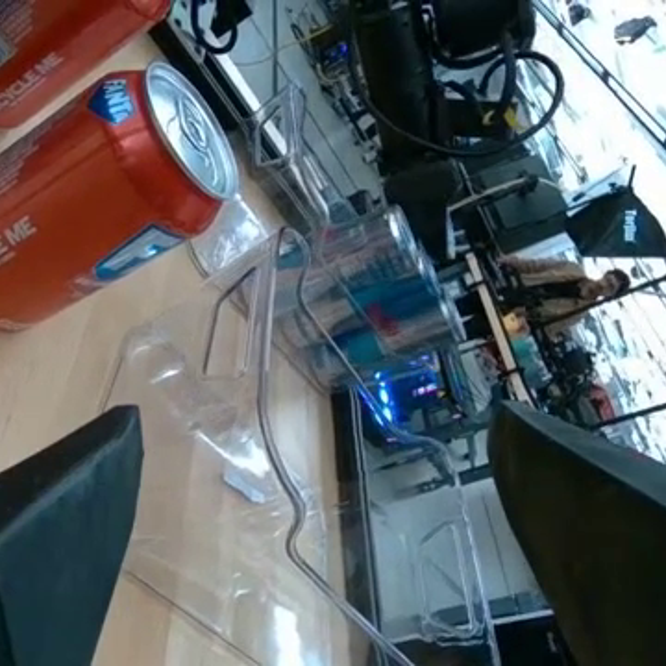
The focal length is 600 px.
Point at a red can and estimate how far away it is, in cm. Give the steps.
Pixel: (84, 185)
Edge pixels: (34, 128), (116, 278)
Span in the image = sqrt((116 - 34)**2 + (278 - 128)**2) = 171 px
Physical span ~ 6.0 cm
Depth = focal length * physical span / span in the image = 600 * 6.0 / 171 = 21.1 cm
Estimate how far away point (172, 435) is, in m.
0.344
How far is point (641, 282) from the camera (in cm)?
357.8
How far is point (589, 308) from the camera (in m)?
3.435
